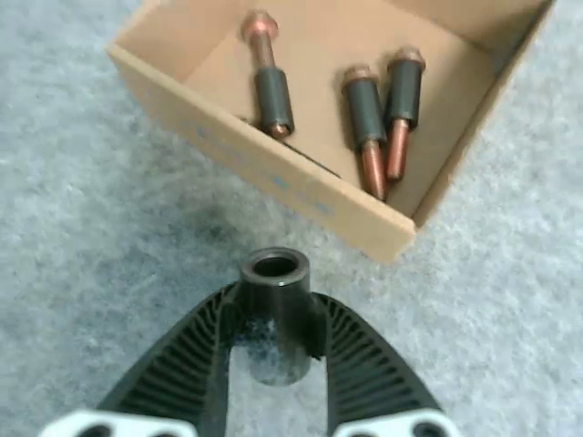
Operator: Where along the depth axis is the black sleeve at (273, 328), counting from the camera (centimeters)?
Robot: 10.7 centimeters
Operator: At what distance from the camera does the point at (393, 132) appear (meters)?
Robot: 0.211 meters
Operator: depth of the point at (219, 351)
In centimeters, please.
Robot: 9.8 centimeters
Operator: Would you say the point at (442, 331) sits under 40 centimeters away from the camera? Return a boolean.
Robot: True
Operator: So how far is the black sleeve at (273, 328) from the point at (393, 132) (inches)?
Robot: 5.4 inches
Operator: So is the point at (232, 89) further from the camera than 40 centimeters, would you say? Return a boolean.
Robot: False
